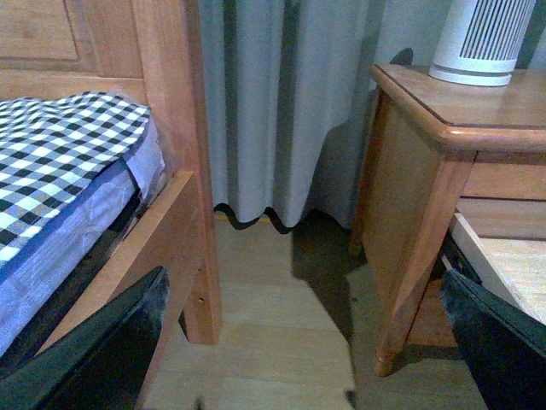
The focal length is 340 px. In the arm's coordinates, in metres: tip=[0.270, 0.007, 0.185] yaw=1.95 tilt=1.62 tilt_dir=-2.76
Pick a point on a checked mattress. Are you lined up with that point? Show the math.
Checked mattress: at (60, 163)
Where the gripper would land if lowered vertically: below the picture
Gap right in the picture ≈ -0.182 m
Gap up in the picture ≈ 0.186 m
Picture right, in the arm's axes = (cos(yaw), sin(yaw)) = (cos(1.95), sin(1.95)) = (-0.370, 0.929)
Picture up, in the arm's axes = (-sin(yaw), cos(yaw)) = (-0.929, -0.370)
Move = gap right × picture right + gap up × picture up = -0.182 × (-0.370, 0.929) + 0.186 × (-0.929, -0.370) = (-0.105, -0.238) m
Goal = tip + move = (0.270, 0.007) + (-0.105, -0.238) = (0.165, -0.231) m
Length of the move = √((-0.105)² + (-0.238)²) = 0.260 m
Lined up (within 0.02 m)? 0.260 ≥ 0.02, so no
